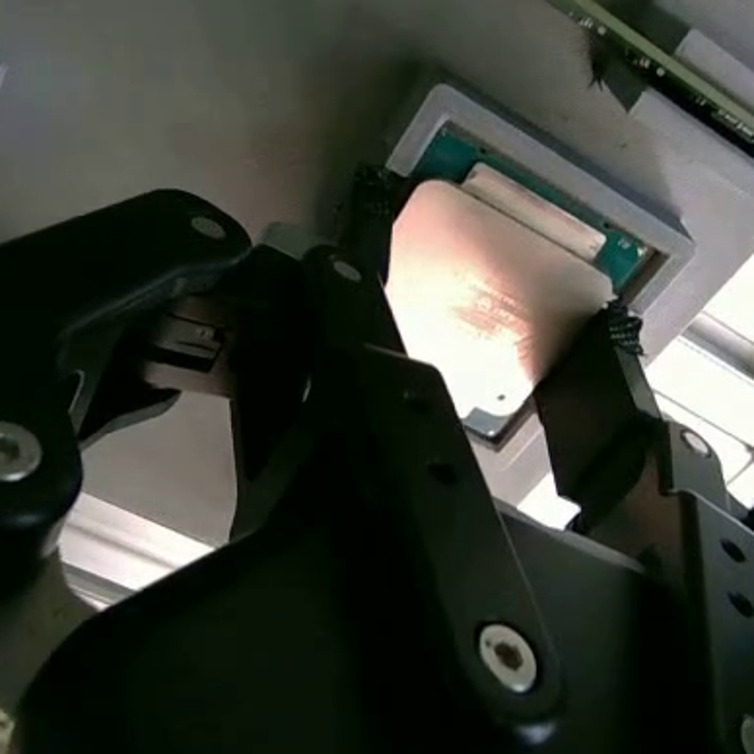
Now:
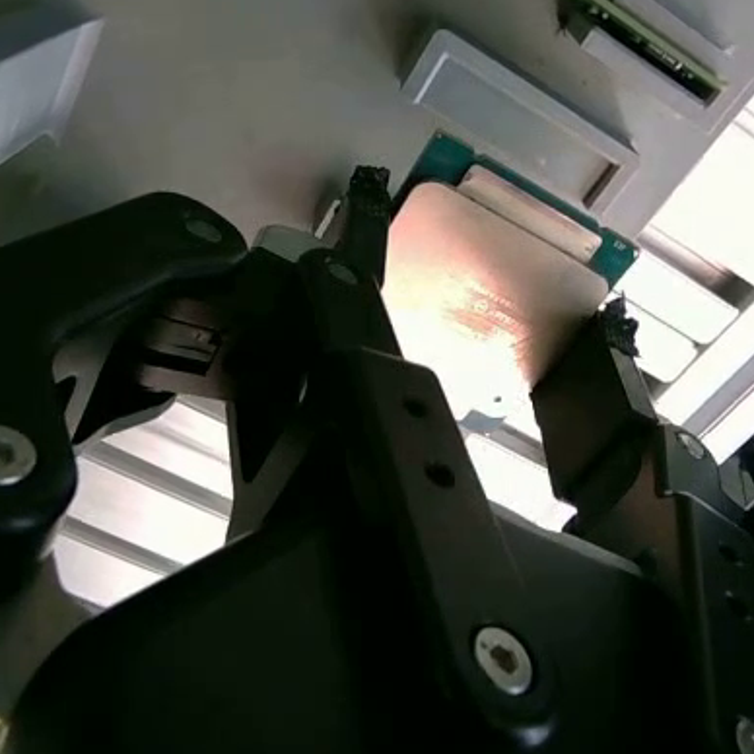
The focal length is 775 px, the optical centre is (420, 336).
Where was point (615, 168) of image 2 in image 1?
[662, 256]
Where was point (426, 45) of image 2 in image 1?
[420, 103]
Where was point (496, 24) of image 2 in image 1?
[511, 73]
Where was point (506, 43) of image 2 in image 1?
[523, 97]
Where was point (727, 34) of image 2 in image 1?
out of view
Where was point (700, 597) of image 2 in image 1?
on the gripper
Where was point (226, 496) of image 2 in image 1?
hidden
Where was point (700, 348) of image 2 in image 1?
out of view
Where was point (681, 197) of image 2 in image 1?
[737, 280]
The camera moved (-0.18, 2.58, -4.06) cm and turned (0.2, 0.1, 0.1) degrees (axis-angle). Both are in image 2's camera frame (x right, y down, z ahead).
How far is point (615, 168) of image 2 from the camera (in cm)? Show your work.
Match in image 1: (662, 256)
Lens distortion: small
With the camera's turn undone = (662, 256) rotated by (-0.2, -0.1, -0.1) degrees = (660, 258)
Disparity in y = 258 - 168 = 90 px
Pixels from centre = 258 - 336 = -78 px
Depth = (focal length · move down - pixels from centre · move ahead) / disparity = (775 · 2.58 - (-78) · (-4.06)) / 90 = (1999.5 - 316.68) / 90 = 1682.82 / 90 = 18.7 cm
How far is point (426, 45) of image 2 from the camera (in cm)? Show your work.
Match in image 1: (420, 103)
Lens distortion: small
With the camera's turn undone = (420, 103) rotated by (-0.2, -0.1, -0.1) degrees = (418, 106)
Disparity in y = 106 - 45 = 61 px
Pixels from centre = 106 - 336 = -230 px
Depth = (focal length · move down - pixels from centre · move ahead) / disparity = (775 · 2.58 - (-230) · (-4.06)) / 61 = (1999.5 - 933.8) / 61 = 1065.7 / 61 = 17.5 cm
